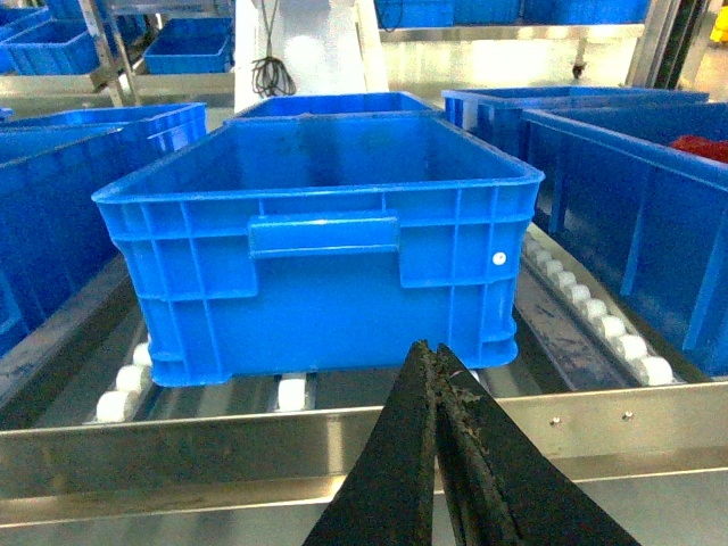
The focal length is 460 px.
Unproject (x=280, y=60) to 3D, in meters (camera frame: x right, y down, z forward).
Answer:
(-0.272, -0.670, 1.369)

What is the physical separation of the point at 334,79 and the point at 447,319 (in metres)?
1.24

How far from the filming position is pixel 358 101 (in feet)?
3.61

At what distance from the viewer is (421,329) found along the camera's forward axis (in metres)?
0.37

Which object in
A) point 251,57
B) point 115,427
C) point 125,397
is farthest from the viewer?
point 251,57

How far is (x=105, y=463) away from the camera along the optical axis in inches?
12.68

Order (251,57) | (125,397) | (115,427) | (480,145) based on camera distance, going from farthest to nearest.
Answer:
(251,57)
(480,145)
(125,397)
(115,427)

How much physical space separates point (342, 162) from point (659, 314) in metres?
0.48

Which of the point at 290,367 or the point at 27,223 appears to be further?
the point at 27,223

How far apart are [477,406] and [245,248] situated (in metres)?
0.27

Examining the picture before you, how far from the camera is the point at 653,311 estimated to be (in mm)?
450

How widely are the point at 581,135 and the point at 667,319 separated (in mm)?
237

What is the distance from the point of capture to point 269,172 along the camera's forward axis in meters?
0.71

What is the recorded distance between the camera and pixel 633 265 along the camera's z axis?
47.2cm

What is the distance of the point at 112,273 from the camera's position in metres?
0.55

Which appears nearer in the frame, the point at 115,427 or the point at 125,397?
the point at 115,427

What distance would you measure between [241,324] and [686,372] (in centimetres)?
41.5

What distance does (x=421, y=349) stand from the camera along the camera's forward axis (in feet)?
0.32

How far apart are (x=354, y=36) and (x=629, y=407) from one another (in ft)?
4.41

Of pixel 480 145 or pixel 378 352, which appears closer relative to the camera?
pixel 378 352

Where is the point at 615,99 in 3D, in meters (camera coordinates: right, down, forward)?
(0.407, -0.304, 0.750)

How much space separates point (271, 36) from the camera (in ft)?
4.46

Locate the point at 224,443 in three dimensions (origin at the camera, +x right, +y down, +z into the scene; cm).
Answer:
(-10.3, 11.4, 32.1)
